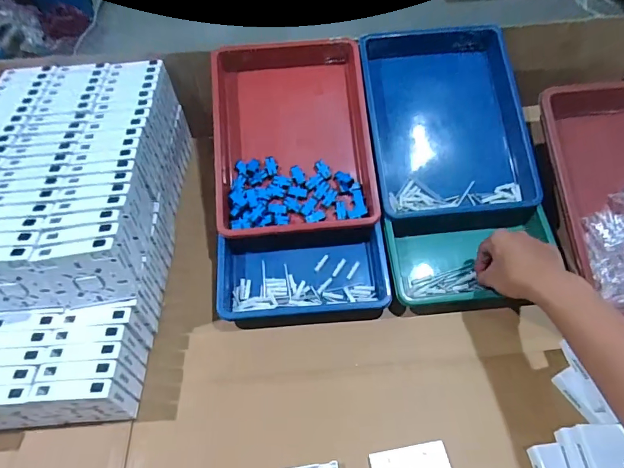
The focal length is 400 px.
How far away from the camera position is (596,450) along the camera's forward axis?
1.322 feet

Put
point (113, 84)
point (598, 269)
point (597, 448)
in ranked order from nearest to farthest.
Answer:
1. point (597, 448)
2. point (598, 269)
3. point (113, 84)

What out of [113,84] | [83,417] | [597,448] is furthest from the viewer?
[113,84]

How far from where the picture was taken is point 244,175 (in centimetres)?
62.1

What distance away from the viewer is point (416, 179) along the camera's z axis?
2.050 ft

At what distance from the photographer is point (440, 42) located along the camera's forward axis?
0.662 metres

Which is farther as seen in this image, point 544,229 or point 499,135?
point 499,135

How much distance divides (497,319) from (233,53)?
1.876ft

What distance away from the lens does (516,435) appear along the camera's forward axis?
0.478 metres

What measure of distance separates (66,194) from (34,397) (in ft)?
0.764

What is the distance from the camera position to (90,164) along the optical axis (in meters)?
0.525

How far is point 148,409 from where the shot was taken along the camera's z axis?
0.503 m

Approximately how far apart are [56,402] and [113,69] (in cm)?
49.3

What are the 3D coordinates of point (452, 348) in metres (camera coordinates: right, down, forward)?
(0.186, 0.152, 0.534)

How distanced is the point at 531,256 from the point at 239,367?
1.257 ft

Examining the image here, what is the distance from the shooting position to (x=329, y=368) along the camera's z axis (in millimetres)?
527

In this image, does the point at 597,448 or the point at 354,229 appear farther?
the point at 354,229

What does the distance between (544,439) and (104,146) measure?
663 mm

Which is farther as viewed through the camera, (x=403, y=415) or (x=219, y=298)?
(x=219, y=298)

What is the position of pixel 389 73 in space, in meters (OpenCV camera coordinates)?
(0.128, -0.266, 0.669)

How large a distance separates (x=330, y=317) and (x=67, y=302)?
1.092ft

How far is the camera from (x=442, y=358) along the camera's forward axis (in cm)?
53.2

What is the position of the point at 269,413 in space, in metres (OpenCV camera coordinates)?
(-0.053, 0.222, 0.499)
